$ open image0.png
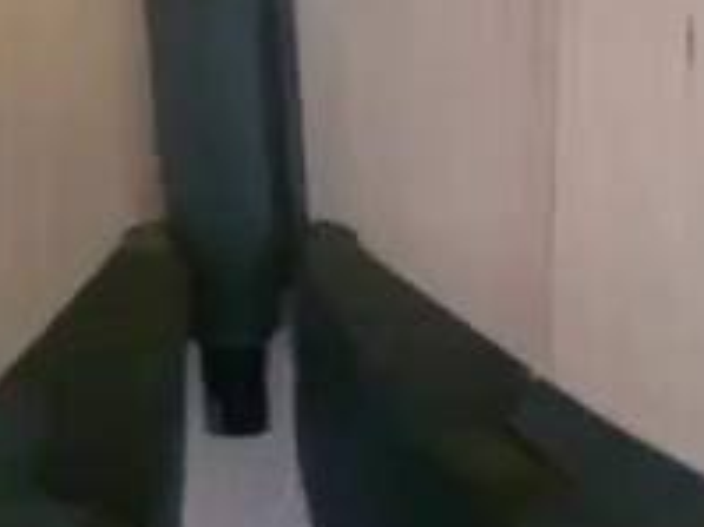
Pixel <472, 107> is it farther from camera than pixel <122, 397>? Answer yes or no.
yes

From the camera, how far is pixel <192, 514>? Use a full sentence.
Measured from the camera, pixel <192, 514> is 10.0 centimeters away.

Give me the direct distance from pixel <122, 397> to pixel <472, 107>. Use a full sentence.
The straight-line distance between pixel <122, 397> and pixel <472, 107> is 4.4 centimeters.

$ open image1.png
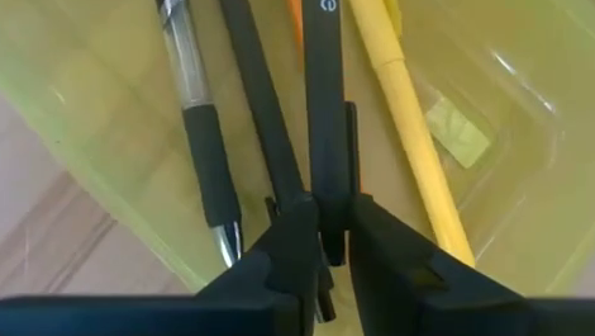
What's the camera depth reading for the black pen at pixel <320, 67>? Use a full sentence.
In camera coordinates, the black pen at pixel <320, 67> has a depth of 9.9 centimeters.

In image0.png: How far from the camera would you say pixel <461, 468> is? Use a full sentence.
The estimated depth of pixel <461, 468> from the camera is 6.9 centimeters.

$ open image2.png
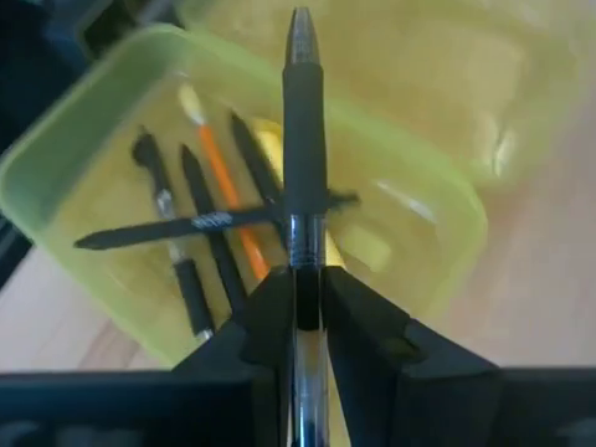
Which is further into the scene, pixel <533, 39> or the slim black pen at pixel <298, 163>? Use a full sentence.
Of pixel <533, 39> and the slim black pen at pixel <298, 163>, the more distant from the viewpoint is pixel <533, 39>.

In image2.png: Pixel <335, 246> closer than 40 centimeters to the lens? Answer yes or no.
yes

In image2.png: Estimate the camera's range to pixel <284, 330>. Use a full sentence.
The camera sees pixel <284, 330> at a depth of 7.4 centimeters.

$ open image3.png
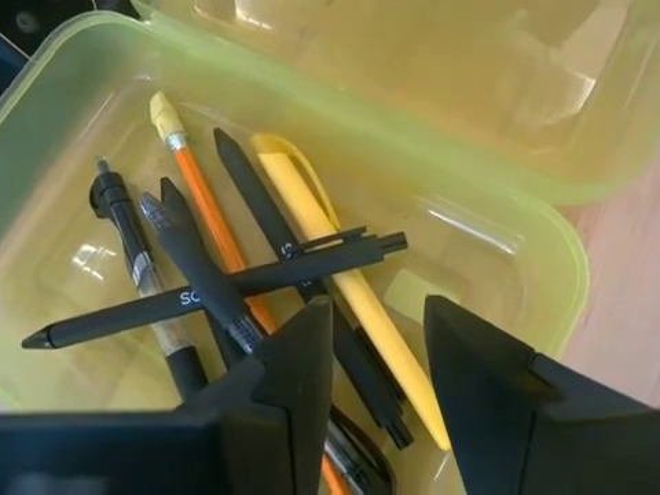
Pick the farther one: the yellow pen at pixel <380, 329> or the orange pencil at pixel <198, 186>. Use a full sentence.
Checking the yellow pen at pixel <380, 329> against the orange pencil at pixel <198, 186>, the farther from the camera turns out to be the orange pencil.

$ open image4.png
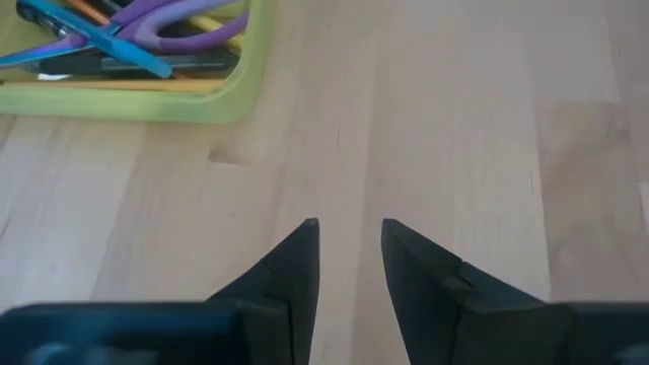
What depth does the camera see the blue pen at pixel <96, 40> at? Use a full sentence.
The distance from the camera to the blue pen at pixel <96, 40> comes out to 20.2 centimeters.

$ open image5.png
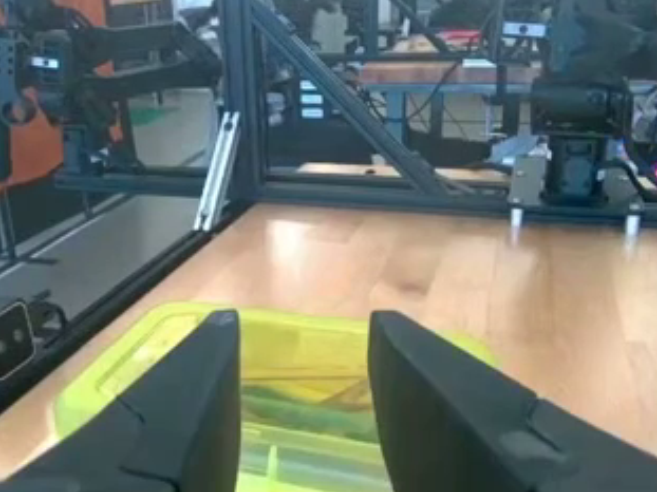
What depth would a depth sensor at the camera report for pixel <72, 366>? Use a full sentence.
The estimated depth of pixel <72, 366> from the camera is 47.3 centimeters.

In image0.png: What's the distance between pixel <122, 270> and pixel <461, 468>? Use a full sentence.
Going straight from pixel <122, 270> to pixel <461, 468> covers 3.8 centimeters.

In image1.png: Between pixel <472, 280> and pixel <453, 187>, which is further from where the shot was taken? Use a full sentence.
Of pixel <453, 187> and pixel <472, 280>, the one sitting further away is pixel <453, 187>.

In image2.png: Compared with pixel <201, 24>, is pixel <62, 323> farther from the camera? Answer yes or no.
no

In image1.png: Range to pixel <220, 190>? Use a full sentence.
From where the picture was taken, pixel <220, 190> is about 12.4 centimeters away.

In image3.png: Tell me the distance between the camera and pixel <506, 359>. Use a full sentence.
Pixel <506, 359> is at a depth of 7.2 centimeters.

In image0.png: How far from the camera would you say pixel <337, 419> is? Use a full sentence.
The range from the camera to pixel <337, 419> is 8.9 centimeters.

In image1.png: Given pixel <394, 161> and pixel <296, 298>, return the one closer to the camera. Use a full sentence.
Between pixel <296, 298> and pixel <394, 161>, the nearer to the camera turns out to be pixel <296, 298>.

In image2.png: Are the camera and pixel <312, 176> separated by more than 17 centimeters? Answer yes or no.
no

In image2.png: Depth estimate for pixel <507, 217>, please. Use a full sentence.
The range from the camera to pixel <507, 217> is 20.9 centimeters.

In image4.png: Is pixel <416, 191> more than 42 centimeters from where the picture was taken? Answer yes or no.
no

